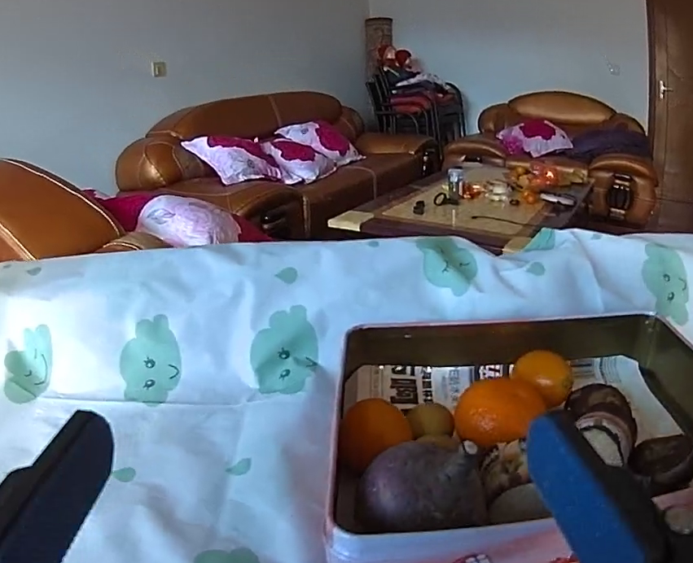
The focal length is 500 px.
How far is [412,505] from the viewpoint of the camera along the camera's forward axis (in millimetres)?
156

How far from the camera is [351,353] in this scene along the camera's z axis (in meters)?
0.283

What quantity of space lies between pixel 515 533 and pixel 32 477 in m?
0.141

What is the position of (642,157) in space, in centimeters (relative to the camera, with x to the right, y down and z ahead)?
(206.5, -84.2, 293.9)

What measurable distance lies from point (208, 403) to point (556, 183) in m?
2.133

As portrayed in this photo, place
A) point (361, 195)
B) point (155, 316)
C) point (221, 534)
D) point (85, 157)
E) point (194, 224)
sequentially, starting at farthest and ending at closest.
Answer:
point (361, 195)
point (85, 157)
point (194, 224)
point (155, 316)
point (221, 534)

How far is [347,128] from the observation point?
369.4 cm

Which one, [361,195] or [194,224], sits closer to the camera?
[194,224]

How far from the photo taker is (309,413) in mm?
275

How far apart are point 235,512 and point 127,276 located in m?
0.200

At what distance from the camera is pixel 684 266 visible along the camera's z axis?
1.059 feet

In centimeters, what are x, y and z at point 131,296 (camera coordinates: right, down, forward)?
(-15.1, 1.1, 32.8)

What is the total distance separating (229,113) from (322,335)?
2.818 metres

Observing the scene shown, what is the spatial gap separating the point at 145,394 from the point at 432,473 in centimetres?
21.3

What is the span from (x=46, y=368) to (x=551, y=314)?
35.0 centimetres

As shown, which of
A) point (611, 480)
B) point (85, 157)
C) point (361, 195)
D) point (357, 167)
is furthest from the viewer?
point (357, 167)

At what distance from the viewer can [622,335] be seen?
0.930 ft

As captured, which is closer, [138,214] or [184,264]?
[184,264]

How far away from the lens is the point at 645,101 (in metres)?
3.491

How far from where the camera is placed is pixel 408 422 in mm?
231

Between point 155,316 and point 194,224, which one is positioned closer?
point 155,316

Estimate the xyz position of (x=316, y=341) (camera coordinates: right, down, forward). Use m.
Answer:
(-0.019, 0.038, 0.317)

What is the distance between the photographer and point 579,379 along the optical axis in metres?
0.287
